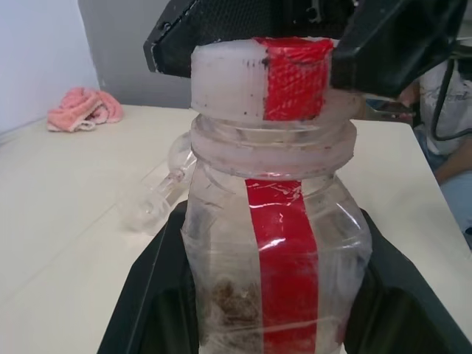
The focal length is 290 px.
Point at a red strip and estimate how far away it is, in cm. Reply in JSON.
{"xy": [282, 228], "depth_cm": 5.7}
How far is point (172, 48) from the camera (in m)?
0.066
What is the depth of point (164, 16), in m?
0.069
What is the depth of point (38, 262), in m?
0.286
